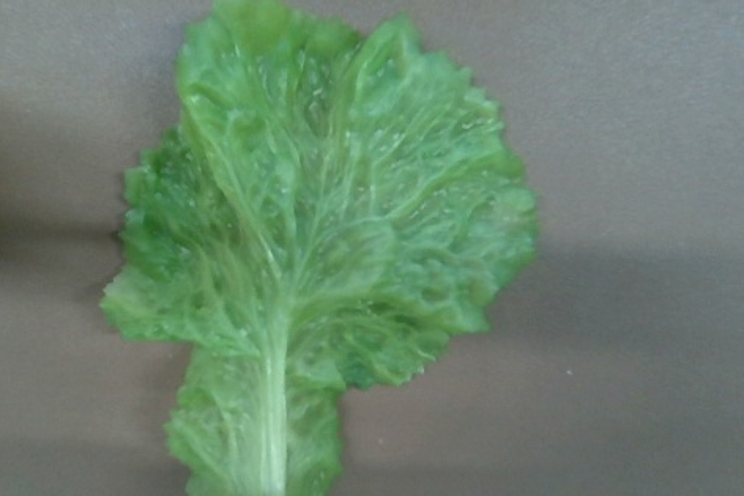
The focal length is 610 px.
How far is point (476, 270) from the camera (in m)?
0.177
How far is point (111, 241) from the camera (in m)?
0.187
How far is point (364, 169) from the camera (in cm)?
16.9
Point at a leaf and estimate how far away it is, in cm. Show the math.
Location: (317, 277)
Edge pixels: (168, 449), (420, 45)
Size in the image = sqrt((420 - 168)^2 + (449 - 45)^2) = 476 px
Real size ≈ 13.9 cm
Depth = focal length * real size / size in the image = 610 * 13.9 / 476 = 17.8 cm
